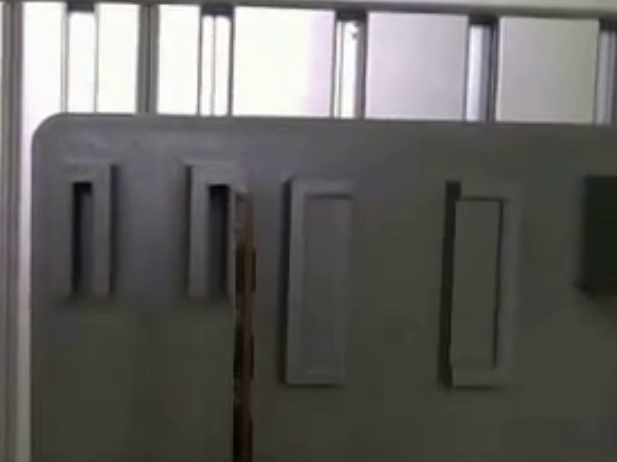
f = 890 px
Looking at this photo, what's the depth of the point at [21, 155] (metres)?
Estimated at 0.250 metres.
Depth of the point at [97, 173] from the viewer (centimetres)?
That's 22.9 centimetres.
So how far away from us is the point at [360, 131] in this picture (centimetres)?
About 25.8 centimetres from the camera.
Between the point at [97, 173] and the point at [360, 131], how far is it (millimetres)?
That's roughly 76 millimetres.
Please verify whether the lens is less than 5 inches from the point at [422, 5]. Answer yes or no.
no
